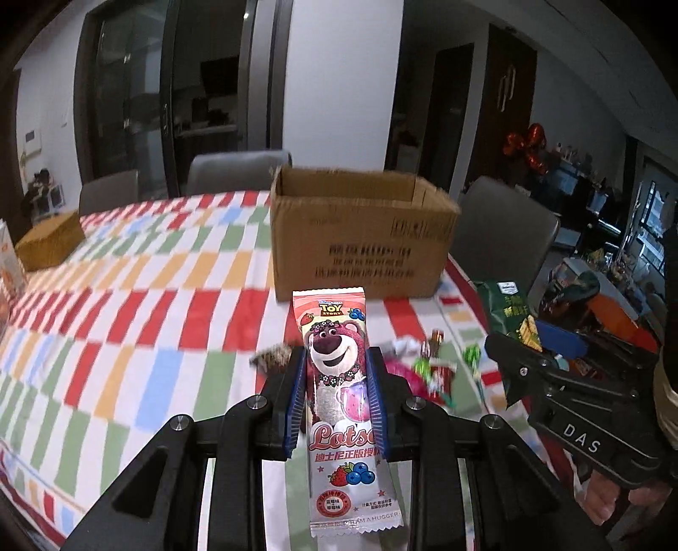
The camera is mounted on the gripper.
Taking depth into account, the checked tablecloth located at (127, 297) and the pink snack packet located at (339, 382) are 404 millimeters apart.
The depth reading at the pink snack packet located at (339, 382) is 110 millimeters.
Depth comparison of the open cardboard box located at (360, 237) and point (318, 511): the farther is the open cardboard box located at (360, 237).
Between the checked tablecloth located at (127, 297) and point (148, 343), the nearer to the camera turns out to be point (148, 343).
